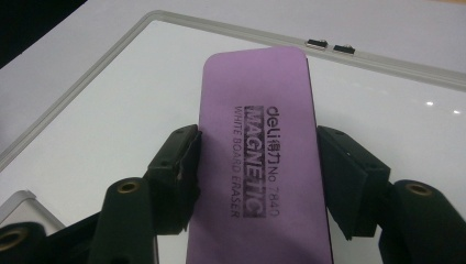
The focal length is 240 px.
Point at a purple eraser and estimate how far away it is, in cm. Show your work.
Location: (259, 223)
Endpoints: (201, 155), (318, 155)
Span in the image = 318 − 201 = 117 px
Actual span ≈ 4.2 cm
Distance from the camera = focal length × actual span / span in the image = 240 × 4.2 / 117 = 8.6 cm
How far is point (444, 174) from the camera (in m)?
0.154
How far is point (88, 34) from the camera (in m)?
0.336
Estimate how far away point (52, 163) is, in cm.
22.1
